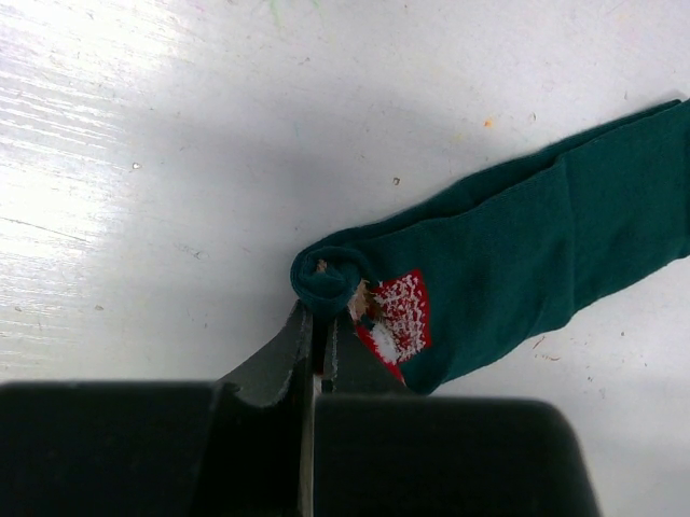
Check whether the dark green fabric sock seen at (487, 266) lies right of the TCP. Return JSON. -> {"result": true}
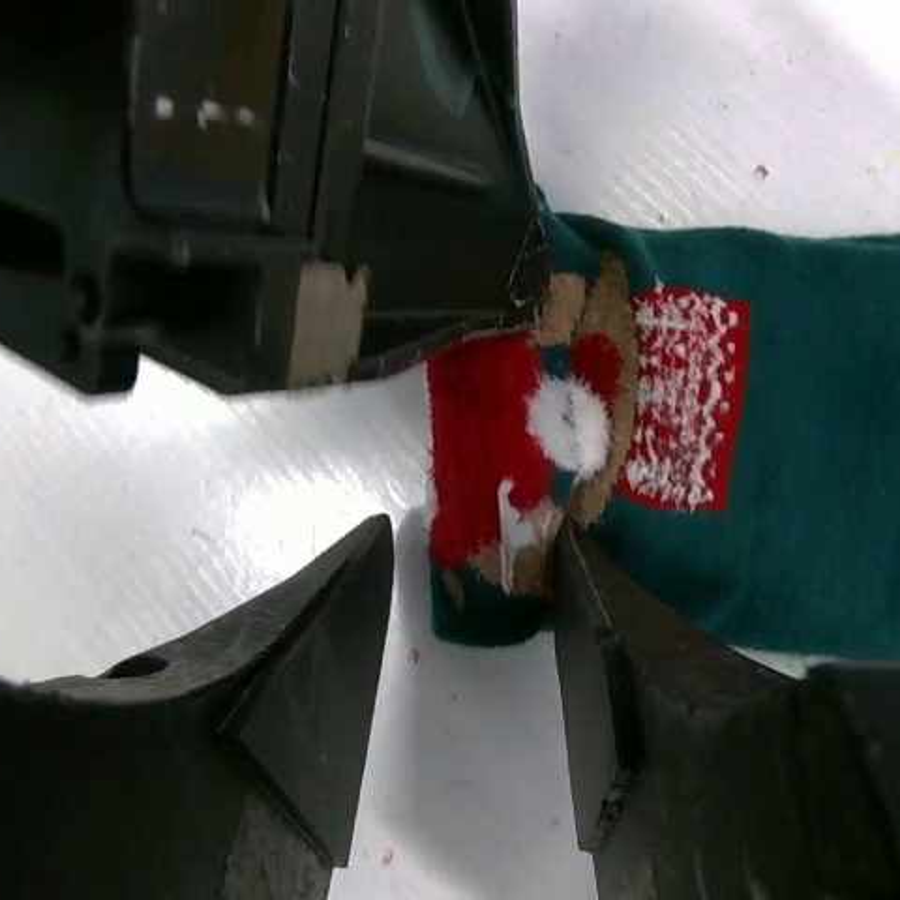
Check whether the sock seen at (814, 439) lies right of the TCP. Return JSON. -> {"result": true}
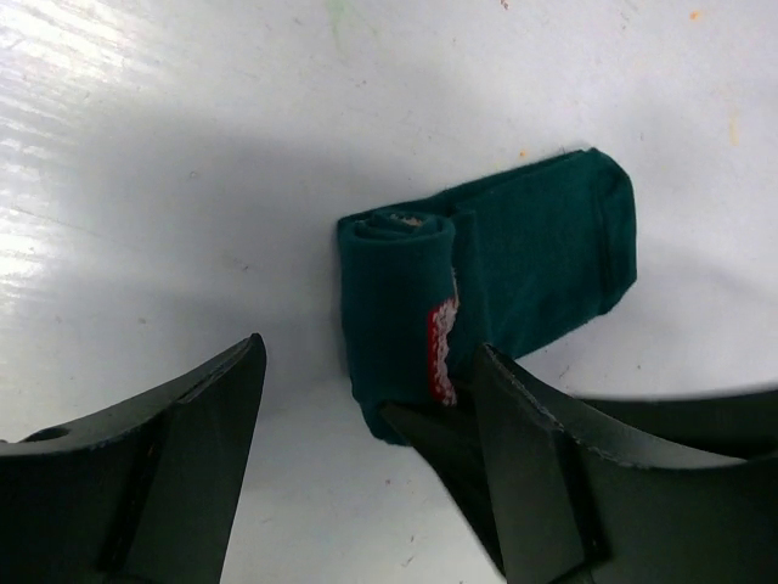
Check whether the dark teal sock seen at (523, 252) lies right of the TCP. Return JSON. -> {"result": true}
